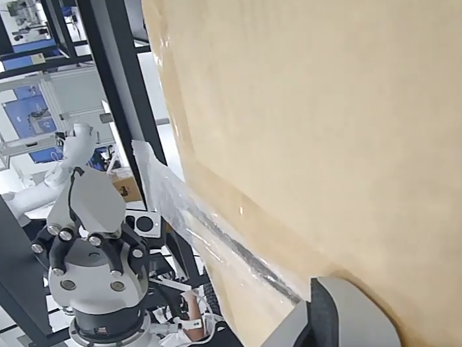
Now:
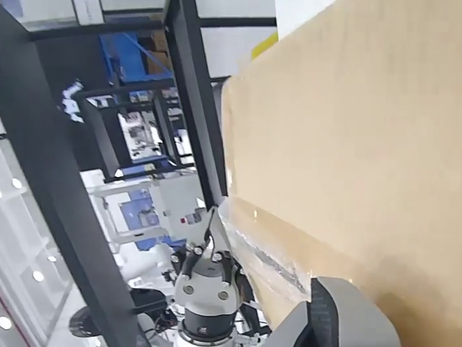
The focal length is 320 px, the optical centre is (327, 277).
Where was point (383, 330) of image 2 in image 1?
moved
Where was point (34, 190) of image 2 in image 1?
out of view
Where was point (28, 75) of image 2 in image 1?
out of view
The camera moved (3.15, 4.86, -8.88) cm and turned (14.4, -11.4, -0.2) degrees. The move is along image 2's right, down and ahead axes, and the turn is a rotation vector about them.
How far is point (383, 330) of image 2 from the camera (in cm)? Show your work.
In image 1: it moved, so can't triangulate
Depth: about 9.7 cm
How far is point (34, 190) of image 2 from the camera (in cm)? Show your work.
In image 1: out of view, so can't triangulate
Depth: about 54.3 cm
